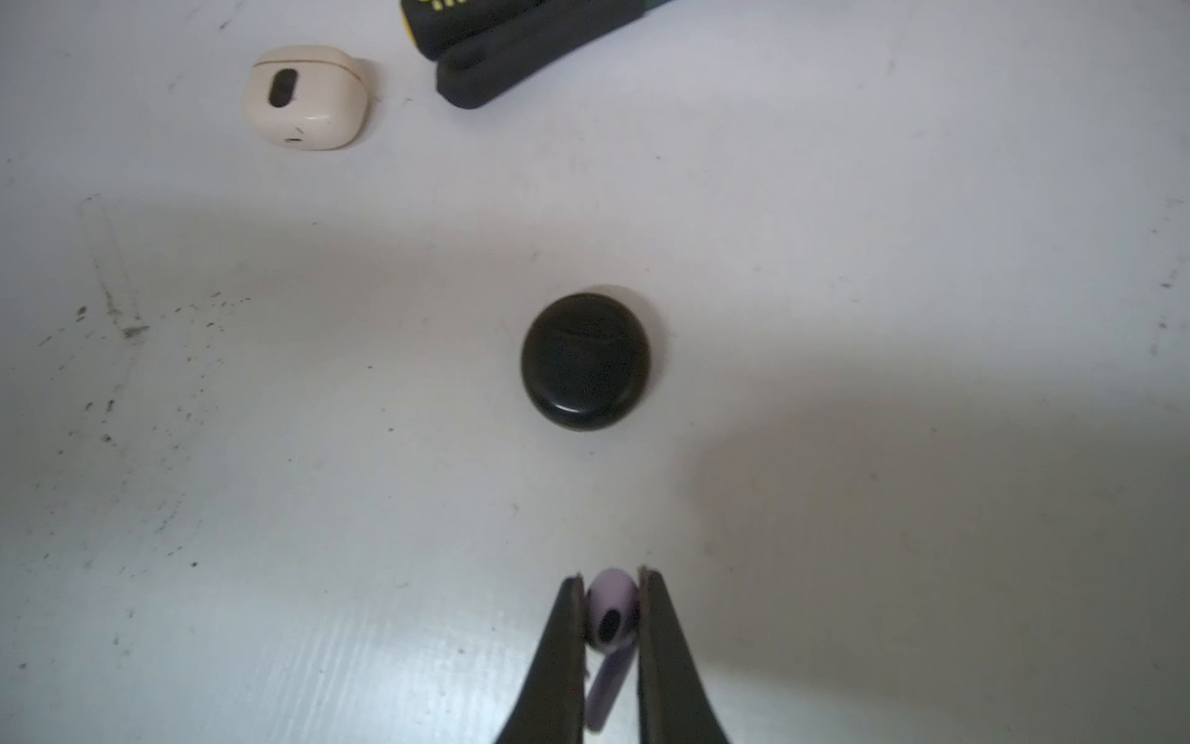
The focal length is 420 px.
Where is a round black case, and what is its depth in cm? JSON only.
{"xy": [586, 361], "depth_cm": 15.1}
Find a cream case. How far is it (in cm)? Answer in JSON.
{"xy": [306, 97], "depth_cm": 18.6}
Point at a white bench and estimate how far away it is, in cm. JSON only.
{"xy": [257, 452], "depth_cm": 17.2}
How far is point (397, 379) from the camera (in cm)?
17.5
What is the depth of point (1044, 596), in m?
0.138
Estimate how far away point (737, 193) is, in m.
0.183
